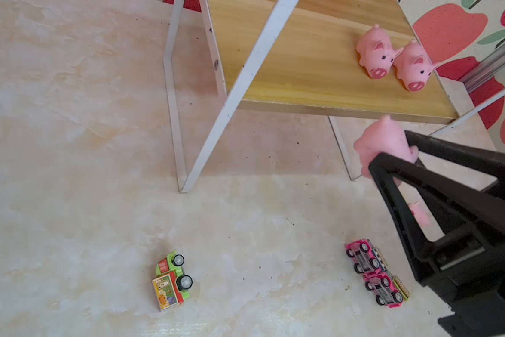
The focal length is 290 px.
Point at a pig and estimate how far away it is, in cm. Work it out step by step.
Location: (376, 50)
Edges: (362, 36), (390, 68)
Size in pixels = √((390 − 362)² + (68 − 36)²) = 43 px
Physical size ≈ 4.3 cm
Depth = focal length × physical size / size in pixels = 290 × 4.3 / 43 = 29.0 cm
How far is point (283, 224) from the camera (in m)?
0.391
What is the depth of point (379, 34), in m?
0.291
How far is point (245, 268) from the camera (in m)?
0.348
